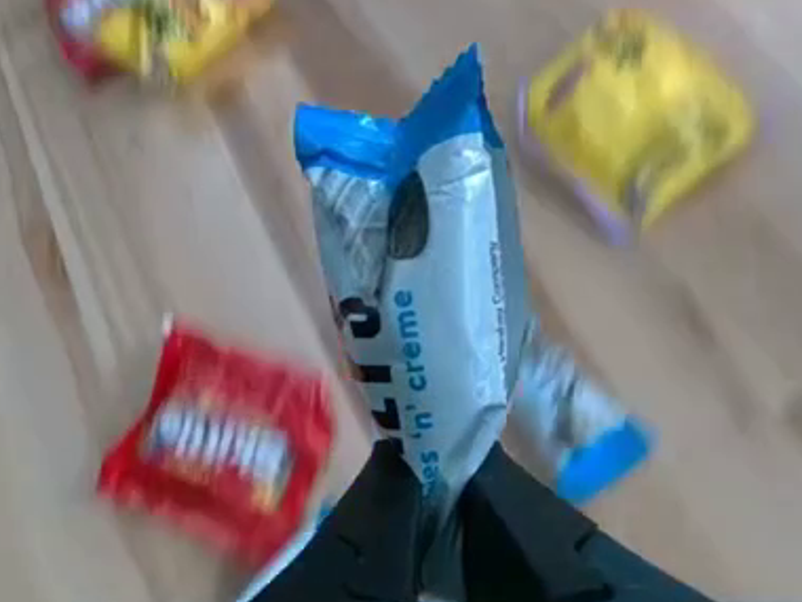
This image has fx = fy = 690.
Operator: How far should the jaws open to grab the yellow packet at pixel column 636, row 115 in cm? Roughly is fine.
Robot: 7 centimeters
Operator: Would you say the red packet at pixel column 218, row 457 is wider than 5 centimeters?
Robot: Yes
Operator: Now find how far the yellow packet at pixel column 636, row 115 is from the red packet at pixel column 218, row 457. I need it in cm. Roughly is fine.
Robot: 20 centimeters
